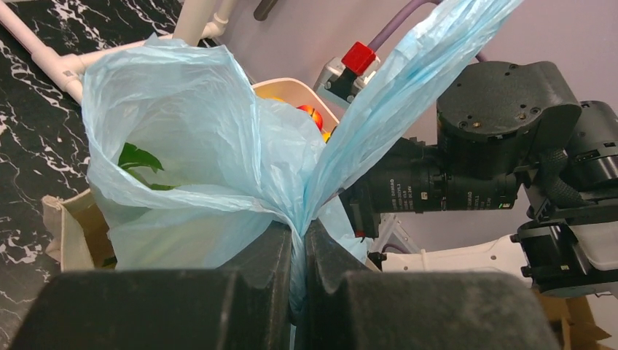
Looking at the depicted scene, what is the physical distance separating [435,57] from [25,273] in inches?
19.53

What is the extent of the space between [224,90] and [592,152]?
24.3cm

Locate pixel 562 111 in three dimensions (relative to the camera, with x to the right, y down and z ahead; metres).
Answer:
(0.143, -0.036, 0.172)

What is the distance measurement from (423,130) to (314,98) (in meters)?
0.251

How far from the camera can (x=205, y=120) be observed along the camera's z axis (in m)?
0.121

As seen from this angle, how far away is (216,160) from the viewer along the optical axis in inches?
4.79

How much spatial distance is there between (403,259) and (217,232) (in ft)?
1.405

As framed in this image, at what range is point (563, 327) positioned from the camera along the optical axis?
2.008 meters

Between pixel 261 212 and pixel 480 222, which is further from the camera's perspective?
pixel 480 222

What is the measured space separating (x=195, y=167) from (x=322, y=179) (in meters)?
0.055

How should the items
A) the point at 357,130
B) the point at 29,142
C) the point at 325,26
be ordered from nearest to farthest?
1. the point at 357,130
2. the point at 29,142
3. the point at 325,26

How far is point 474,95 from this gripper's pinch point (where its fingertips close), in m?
0.128

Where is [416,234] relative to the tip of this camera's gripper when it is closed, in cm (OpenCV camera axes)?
(29.3, 12.7, 65.8)

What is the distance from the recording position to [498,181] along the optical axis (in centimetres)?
21.8

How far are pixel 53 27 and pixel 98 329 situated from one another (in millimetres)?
715

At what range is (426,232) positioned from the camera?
0.789m

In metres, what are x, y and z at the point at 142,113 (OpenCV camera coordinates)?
(-0.063, -0.025, 0.122)

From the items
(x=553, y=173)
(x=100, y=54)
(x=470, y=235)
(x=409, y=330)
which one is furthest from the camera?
(x=470, y=235)

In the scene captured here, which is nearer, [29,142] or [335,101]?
[335,101]

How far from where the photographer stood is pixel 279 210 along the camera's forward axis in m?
0.108

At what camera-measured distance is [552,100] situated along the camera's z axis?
6.65 inches

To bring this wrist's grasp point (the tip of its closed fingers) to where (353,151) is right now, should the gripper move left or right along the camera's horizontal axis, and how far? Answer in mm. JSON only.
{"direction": "right", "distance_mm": 19}

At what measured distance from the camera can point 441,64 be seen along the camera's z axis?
98mm

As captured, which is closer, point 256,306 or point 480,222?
point 256,306

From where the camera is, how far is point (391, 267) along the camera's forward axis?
0.484 metres

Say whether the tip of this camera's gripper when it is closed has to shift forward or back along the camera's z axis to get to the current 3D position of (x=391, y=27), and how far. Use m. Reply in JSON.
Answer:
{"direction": "forward", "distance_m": 0.073}

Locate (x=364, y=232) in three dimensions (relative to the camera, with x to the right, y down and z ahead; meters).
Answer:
(0.052, 0.047, 0.272)
